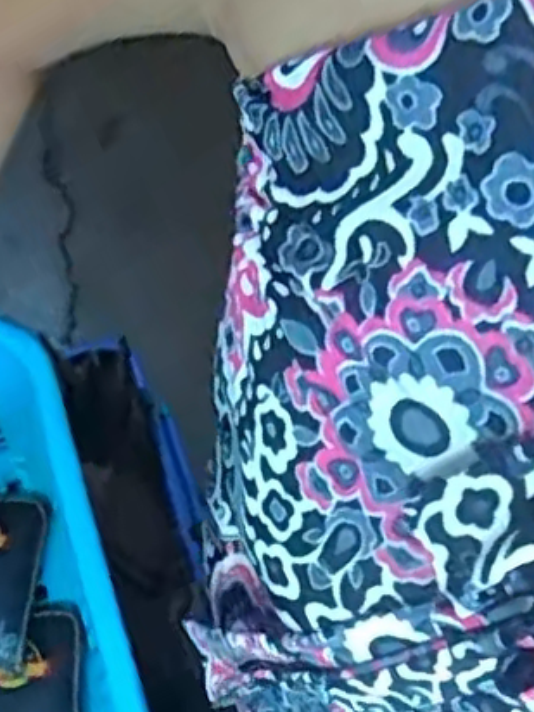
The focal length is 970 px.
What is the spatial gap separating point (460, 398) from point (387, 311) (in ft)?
0.083

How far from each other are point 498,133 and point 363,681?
144 mm

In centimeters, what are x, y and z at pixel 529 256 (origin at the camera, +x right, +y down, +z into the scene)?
(5.0, -1.8, 20.2)

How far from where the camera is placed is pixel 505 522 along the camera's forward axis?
21.5cm

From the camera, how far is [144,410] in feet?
3.174

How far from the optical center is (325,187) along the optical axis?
0.787 ft

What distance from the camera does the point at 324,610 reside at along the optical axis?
264 mm

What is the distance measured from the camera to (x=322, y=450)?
25.5 centimetres

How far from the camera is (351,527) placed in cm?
25.3

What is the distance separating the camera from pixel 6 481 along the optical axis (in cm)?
60.1

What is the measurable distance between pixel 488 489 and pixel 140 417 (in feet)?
2.519

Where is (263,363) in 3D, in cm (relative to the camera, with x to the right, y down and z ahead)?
(-0.1, 0.3, 27.2)

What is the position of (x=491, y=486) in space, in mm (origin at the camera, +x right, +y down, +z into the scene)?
(48, 29, 217)

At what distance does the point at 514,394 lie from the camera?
0.217 m

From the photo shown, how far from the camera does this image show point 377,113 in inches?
8.53

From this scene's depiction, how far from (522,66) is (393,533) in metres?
0.112
